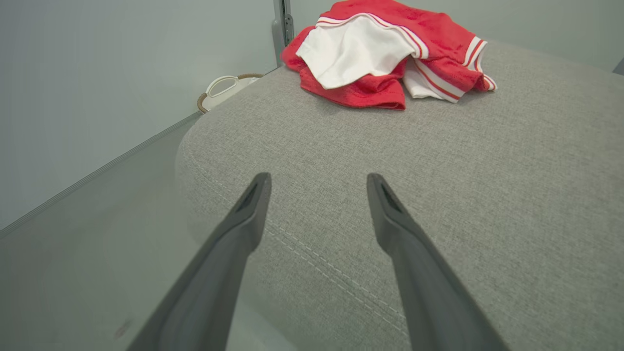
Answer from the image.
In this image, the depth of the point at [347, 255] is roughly 6.5 inches.
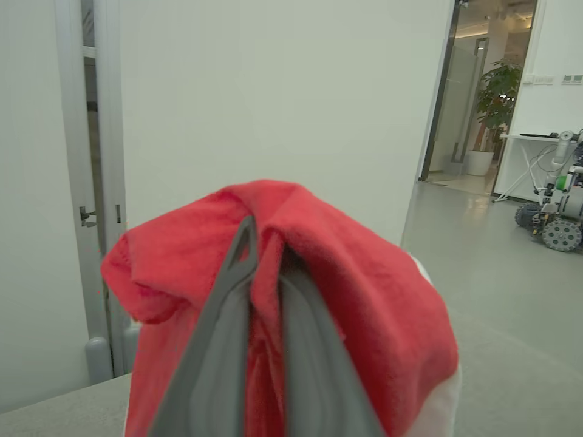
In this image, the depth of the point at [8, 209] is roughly 15.5 inches.
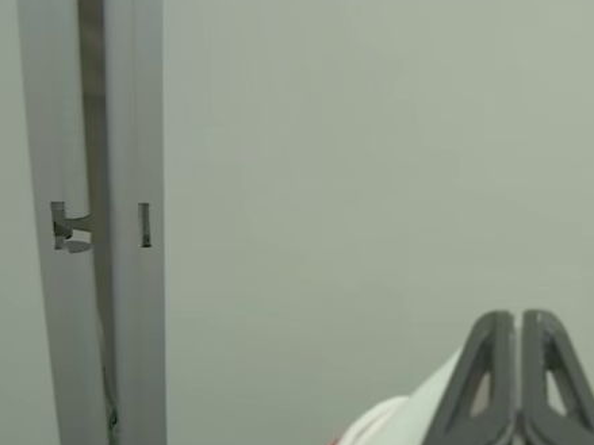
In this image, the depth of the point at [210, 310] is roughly 23.3 inches.
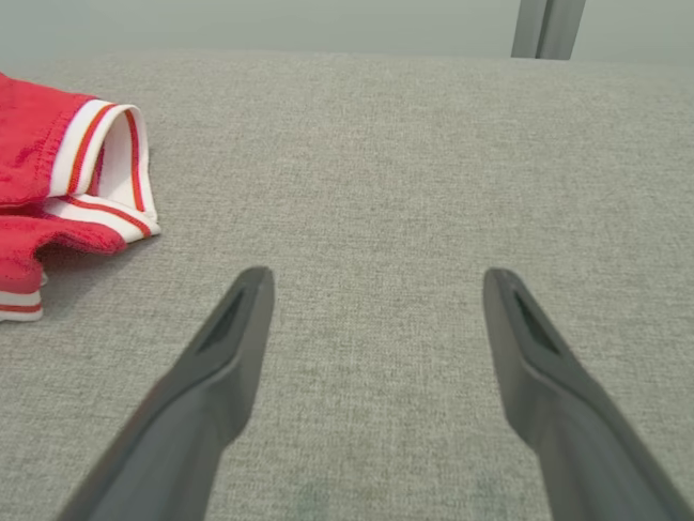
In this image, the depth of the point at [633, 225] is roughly 8.6 inches.
